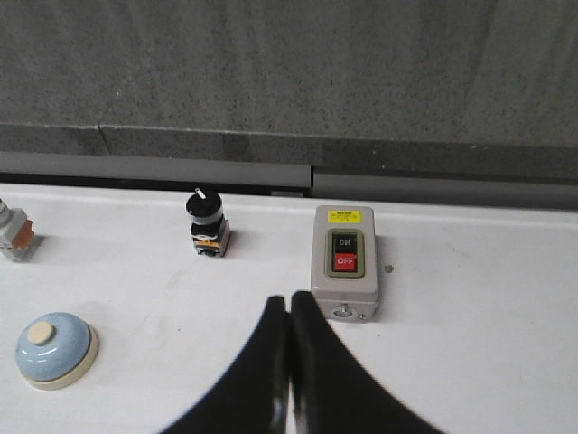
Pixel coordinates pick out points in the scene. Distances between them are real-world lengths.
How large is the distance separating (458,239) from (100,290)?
1.210ft

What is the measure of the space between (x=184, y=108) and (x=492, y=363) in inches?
15.20

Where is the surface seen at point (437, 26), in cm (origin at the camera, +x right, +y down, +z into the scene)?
(20.1, -23.9, 59.6)

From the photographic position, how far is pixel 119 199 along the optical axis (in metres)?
0.53

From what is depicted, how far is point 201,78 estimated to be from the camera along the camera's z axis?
0.53m

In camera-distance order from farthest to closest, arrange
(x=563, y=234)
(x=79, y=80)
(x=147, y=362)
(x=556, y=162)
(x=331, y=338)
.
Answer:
(x=79, y=80), (x=563, y=234), (x=556, y=162), (x=147, y=362), (x=331, y=338)

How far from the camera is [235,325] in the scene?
0.41 meters

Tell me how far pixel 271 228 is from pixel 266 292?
3.23 inches

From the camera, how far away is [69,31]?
24.29 inches

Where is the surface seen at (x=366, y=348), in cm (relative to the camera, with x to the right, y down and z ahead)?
(7.0, 12.4, 39.2)

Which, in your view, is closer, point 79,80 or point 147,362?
point 147,362

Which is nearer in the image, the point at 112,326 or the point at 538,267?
the point at 112,326

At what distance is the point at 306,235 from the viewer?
0.48 m

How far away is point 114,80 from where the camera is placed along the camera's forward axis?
52.5cm

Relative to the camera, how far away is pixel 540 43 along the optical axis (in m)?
0.56

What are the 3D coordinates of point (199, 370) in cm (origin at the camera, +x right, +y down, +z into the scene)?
(-7.5, 14.0, 38.4)

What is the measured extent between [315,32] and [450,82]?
7.74 inches

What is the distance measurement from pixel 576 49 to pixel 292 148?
15.04 inches

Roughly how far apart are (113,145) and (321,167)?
0.746ft

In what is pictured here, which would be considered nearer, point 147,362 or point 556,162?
point 147,362

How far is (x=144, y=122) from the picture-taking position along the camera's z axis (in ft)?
1.53

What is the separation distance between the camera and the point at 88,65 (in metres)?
0.55

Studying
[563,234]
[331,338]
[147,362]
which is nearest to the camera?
[331,338]
